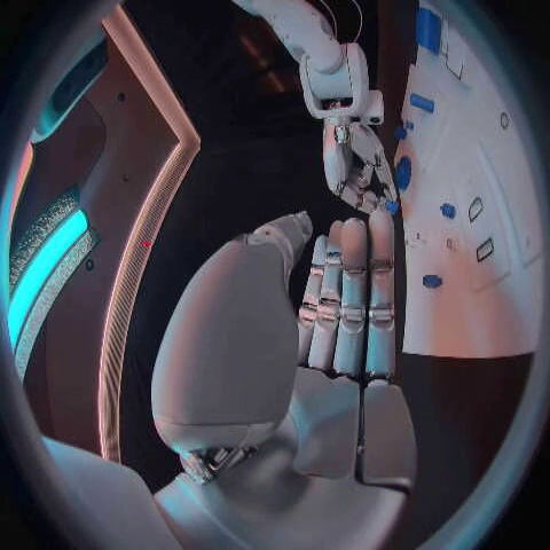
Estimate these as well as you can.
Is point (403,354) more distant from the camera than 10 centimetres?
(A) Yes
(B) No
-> A
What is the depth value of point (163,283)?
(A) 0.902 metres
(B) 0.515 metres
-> A
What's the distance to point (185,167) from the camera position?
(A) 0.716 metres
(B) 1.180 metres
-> B
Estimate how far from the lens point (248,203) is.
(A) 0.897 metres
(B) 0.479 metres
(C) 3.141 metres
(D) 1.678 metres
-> A
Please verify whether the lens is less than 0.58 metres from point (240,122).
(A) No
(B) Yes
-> A
